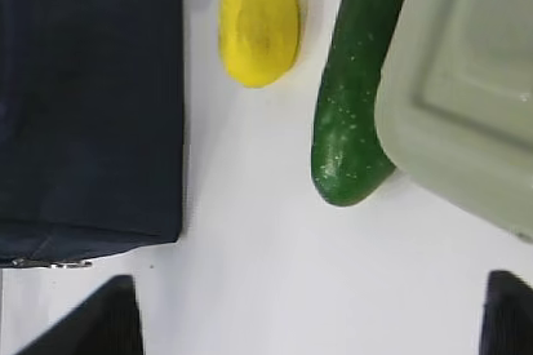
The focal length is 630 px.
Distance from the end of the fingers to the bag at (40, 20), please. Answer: 34.2 centimeters
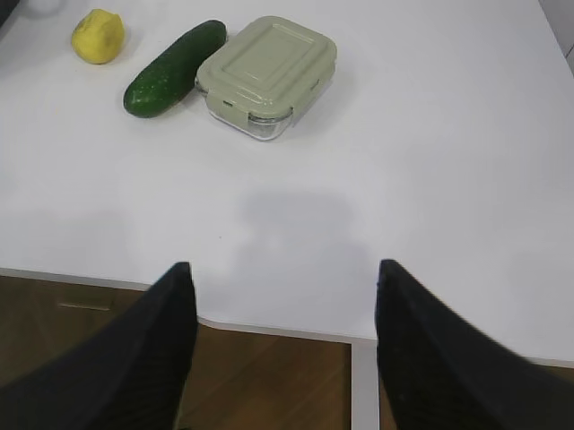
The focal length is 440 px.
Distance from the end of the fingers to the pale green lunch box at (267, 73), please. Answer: 33.4 centimeters
